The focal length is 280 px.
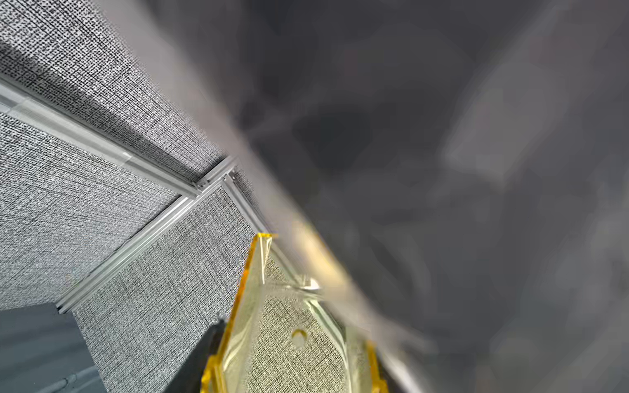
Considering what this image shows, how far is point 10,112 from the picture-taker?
29.1cm

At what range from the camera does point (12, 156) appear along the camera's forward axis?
37.0 cm

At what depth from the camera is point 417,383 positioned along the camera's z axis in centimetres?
18.5

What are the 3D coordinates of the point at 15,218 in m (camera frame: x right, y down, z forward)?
(-0.524, 0.036, 0.447)

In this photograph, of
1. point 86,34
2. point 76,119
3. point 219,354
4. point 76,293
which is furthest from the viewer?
point 76,293

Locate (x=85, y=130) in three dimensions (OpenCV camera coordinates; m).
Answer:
(-0.335, -0.090, 0.376)

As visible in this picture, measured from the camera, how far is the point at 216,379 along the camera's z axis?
7.0 cm

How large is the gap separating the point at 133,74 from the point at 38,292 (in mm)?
603

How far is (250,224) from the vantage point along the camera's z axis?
30.27 inches

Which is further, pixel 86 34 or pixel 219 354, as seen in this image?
pixel 86 34

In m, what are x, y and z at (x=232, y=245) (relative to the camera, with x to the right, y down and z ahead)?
(-0.237, 0.128, 0.781)

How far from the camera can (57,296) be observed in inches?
28.38

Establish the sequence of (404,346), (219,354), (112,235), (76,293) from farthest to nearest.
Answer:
1. (76,293)
2. (112,235)
3. (404,346)
4. (219,354)

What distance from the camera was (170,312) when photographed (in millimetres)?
754

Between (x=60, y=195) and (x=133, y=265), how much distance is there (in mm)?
359

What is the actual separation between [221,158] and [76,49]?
48.5 centimetres

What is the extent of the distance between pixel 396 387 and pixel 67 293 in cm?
98.9

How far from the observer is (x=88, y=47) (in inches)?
13.75

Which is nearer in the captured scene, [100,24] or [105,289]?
[100,24]

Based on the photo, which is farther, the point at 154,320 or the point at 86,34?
the point at 154,320

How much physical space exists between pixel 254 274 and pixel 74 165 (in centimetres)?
54.2

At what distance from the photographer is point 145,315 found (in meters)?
0.754
